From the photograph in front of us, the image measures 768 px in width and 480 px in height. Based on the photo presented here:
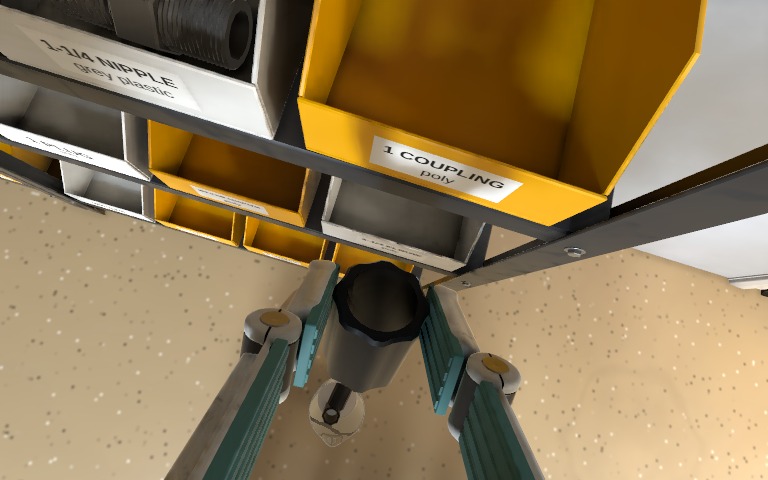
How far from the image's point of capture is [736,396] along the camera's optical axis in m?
1.124

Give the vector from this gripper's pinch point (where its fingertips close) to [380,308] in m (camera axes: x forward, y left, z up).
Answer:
(0.035, 0.000, -0.003)

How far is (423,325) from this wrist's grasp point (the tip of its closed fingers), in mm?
22

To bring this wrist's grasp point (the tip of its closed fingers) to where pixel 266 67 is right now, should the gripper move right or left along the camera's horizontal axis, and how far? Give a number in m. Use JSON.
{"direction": "left", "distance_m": 0.059}

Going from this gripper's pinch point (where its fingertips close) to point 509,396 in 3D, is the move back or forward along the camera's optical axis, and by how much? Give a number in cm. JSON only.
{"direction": "back", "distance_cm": 4.8}

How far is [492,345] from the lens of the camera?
107.6cm

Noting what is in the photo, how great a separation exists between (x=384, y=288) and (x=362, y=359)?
35 millimetres

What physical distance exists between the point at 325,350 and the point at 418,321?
0.198ft

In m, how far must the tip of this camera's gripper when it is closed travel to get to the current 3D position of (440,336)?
0.032

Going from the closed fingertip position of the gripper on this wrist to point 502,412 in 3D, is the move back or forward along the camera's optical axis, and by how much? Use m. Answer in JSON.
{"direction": "back", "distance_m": 0.063}

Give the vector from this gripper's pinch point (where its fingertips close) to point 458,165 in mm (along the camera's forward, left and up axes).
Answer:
(53, -43, 72)

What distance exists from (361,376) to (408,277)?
4.9cm

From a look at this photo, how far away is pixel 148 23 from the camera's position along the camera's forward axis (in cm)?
22.8

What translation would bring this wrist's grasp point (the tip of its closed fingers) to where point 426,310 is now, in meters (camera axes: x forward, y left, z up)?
(0.001, -0.020, 0.002)

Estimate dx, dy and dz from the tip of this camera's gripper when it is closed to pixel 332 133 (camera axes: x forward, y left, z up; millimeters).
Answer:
(61, 27, 92)

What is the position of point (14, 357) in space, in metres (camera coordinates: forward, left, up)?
(0.947, 0.861, -0.274)

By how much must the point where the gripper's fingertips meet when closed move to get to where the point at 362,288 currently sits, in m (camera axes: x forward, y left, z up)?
(0.019, 0.008, 0.009)

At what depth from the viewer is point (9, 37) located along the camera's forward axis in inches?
8.82

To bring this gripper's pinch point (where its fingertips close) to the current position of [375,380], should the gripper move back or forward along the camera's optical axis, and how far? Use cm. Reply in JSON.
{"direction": "forward", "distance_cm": 2.2}

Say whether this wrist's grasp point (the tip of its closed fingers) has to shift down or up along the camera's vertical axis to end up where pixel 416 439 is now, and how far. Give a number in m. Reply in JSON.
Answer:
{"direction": "down", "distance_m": 0.464}
